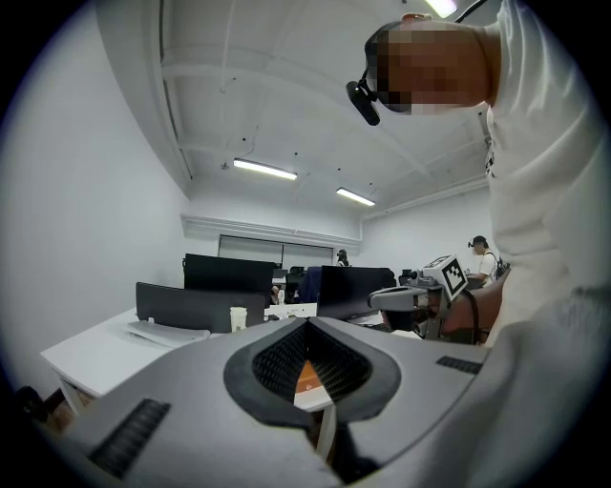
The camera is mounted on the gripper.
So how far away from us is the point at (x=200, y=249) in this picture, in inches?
The depth is 127.5 in.

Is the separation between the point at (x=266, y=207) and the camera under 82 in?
no

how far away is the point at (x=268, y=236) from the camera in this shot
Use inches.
It's roughly 161.7 in from the lens.

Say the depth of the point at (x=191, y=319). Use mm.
Somewhere near 654 mm.

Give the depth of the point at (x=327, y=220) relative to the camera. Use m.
Its depth is about 4.477 m.

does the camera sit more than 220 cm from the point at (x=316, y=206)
yes

